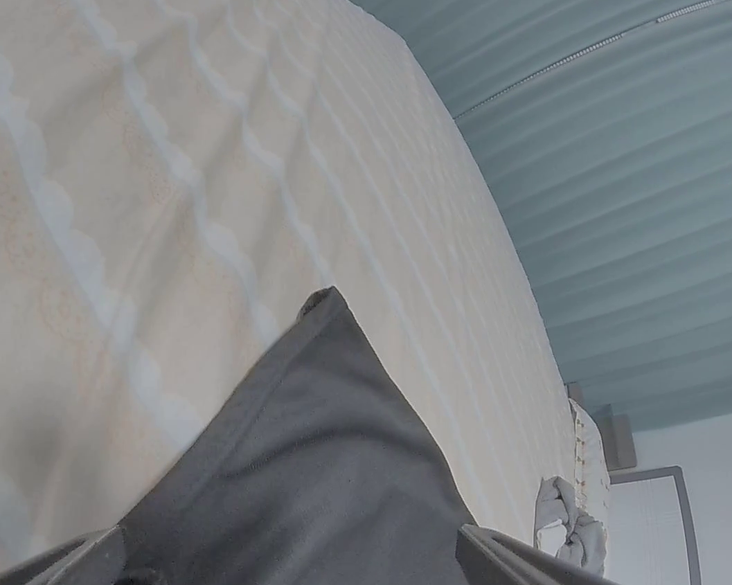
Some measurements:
Input: Depth-wise, point (525, 394) or point (465, 338): which comes first?
Output: Should be point (465, 338).
Input: Along the viewing direction, how far away is point (34, 407)?
Output: Approximately 8.5 centimetres.
Input: Point (197, 430) or point (282, 228), farther from camera?
Output: Point (282, 228) is the more distant one.
Input: How far is point (197, 430) away from point (34, 407)?
Output: ~6.7 centimetres
